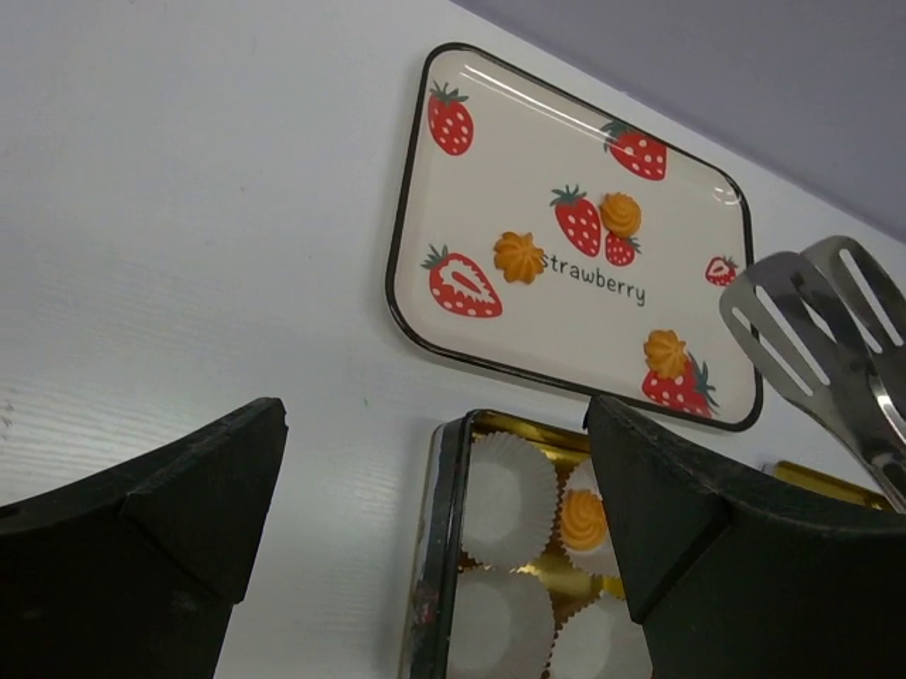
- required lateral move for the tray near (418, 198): left
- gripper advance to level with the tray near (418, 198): 25.2 cm
